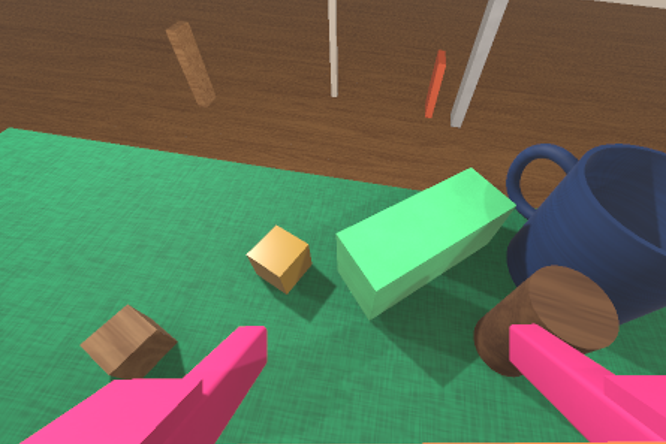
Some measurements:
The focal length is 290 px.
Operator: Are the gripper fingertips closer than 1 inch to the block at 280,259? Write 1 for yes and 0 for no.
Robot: 0
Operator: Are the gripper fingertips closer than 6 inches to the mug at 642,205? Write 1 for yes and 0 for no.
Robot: 0
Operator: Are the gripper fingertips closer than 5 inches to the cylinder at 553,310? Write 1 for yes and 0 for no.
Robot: 1
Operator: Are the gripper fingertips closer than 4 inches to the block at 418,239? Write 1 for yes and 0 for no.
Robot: 1
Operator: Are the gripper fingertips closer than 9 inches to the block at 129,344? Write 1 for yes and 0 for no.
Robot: 1
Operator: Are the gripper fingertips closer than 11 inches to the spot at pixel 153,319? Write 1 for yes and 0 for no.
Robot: 1
